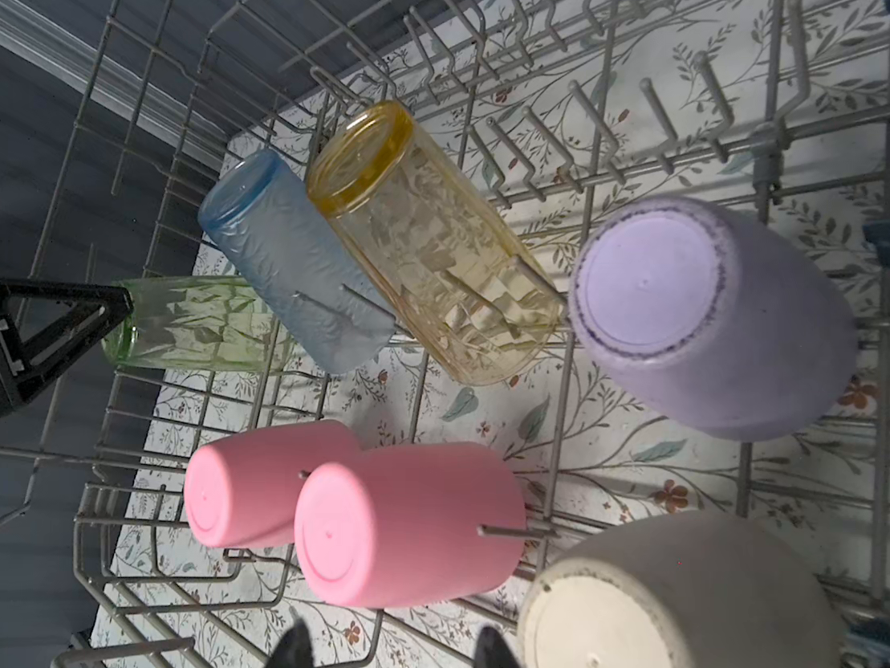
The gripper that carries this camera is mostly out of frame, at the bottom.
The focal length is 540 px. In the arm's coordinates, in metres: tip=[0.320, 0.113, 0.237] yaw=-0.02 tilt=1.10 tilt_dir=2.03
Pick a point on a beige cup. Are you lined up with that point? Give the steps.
Beige cup: pixel (673, 646)
Where the gripper would land if lowered straight down: (596, 647)
Gap right in the picture ≈ 0.020 m
Gap up in the picture ≈ 0.000 m
Picture right, in the arm's axes = (cos(yaw), sin(yaw)) = (cos(-0.02), sin(-0.02)) = (1.000, -0.020)
Picture up, in the arm's axes = (-sin(yaw), cos(yaw)) = (0.020, 1.000)
Move = gap right · picture right + gap up · picture up = 0.020 · (1.000, -0.020) + 0.000 · (0.020, 1.000) = (0.020, 0.000) m
Target = tip + move = (0.320, 0.113) + (0.020, 0.000) = (0.340, 0.113) m
Distance to move = √(0.020² + 0.000²) = 0.02000 m
Lined up (within 0.02 m)? 0.02000 ≥ 0.02, so no
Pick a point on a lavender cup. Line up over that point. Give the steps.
Lavender cup: pixel (715, 319)
Where the gripper would land if lowered straight down: (596, 647)
Gap right in the picture ≈ 0.048 m
Gap up in the picture ≈ 0.079 m
Picture right, in the arm's axes = (cos(yaw), sin(yaw)) = (cos(-0.02), sin(-0.02)) = (1.000, -0.020)
Picture up, in the arm's axes = (-sin(yaw), cos(yaw)) = (0.020, 1.000)
Move = gap right · picture right + gap up · picture up = 0.048 · (1.000, -0.020) + 0.079 · (0.020, 1.000) = (0.050, 0.078) m
Target = tip + move = (0.320, 0.113) + (0.050, 0.078) = (0.370, 0.191) m
Distance to move = √(0.050² + 0.078²) = 0.093 m
Lined up before moving (within 0.02 m)? 0.093 ≥ 0.02, so no
